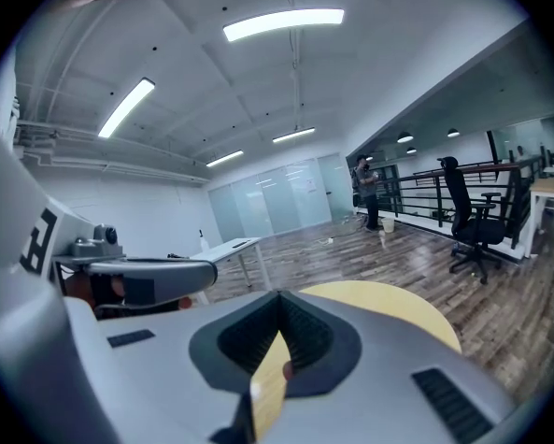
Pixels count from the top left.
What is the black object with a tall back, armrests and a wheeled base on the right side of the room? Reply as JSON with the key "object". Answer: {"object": "office chair"}
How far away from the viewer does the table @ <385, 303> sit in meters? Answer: From the lens, the table @ <385, 303> is about 0.34 m away.
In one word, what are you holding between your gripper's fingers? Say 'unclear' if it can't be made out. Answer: Unclear
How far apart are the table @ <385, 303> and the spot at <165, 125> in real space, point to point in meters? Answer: distance from the table @ <385, 303> to the spot at <165, 125> is roughly 4.65 m
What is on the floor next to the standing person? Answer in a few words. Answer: A pale bucket or bin
